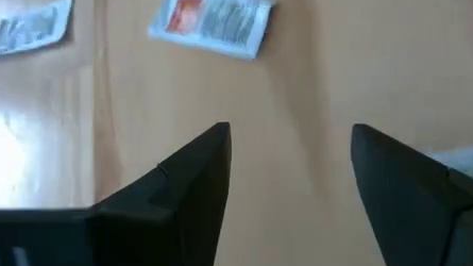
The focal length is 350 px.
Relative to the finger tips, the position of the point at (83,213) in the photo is lower.
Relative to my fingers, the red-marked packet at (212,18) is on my left.
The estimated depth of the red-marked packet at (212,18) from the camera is 165 mm.
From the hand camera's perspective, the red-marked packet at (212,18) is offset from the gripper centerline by 28 mm up.
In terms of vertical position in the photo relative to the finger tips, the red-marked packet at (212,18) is further up.
